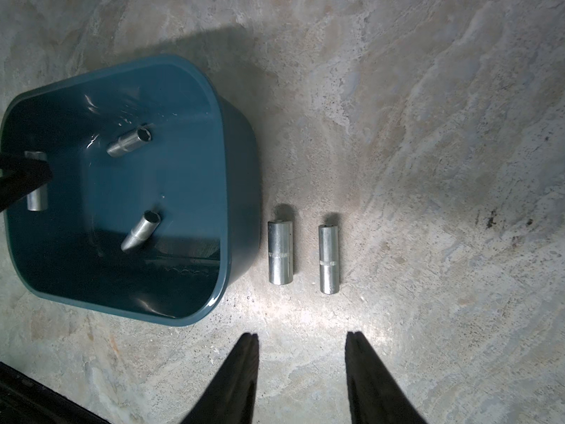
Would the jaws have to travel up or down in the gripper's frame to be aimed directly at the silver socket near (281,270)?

You'd move down.

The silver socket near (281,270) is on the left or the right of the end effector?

I'd say left.

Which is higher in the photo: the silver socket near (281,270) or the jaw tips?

In the photo, the silver socket near (281,270) appears higher than the jaw tips.

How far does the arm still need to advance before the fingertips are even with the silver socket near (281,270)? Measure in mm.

81mm in the pointing direction.

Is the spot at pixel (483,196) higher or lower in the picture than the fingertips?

The spot at pixel (483,196) is higher in the picture.

